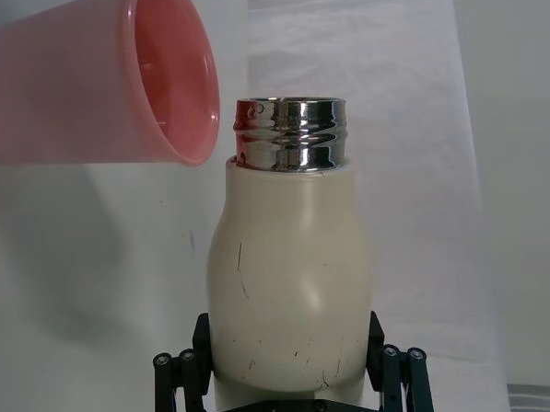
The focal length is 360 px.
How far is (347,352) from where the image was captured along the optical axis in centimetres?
14.0

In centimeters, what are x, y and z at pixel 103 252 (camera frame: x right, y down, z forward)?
(-9.7, 2.6, 20.4)

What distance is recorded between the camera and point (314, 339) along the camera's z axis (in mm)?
130

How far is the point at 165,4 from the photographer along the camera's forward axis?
0.13 meters

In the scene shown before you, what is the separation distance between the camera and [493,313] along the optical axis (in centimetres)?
44.7

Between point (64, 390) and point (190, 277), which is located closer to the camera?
point (64, 390)

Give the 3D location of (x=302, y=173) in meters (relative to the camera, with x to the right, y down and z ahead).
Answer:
(0.009, -0.011, 0.121)

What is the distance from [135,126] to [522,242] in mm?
758

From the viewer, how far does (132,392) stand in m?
0.22

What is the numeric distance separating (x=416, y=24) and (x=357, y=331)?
1.778 ft

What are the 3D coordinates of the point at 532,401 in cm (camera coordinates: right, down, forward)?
(42.9, 32.6, 60.1)

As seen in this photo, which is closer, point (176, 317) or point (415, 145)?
point (176, 317)

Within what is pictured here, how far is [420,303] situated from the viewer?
1.517ft

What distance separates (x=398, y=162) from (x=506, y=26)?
0.50 meters

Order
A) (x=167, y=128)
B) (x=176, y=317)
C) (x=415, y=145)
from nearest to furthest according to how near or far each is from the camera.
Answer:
(x=167, y=128), (x=176, y=317), (x=415, y=145)

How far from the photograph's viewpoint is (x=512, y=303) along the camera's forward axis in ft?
2.13

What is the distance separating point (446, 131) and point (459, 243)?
0.511 ft

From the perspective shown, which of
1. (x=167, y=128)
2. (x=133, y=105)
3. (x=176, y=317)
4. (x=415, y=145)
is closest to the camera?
(x=133, y=105)

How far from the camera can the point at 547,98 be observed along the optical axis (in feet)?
2.32

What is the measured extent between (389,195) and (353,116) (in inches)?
5.07

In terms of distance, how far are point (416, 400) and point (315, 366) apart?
4.0 cm

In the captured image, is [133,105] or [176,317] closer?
[133,105]

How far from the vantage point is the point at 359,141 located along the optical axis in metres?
0.52
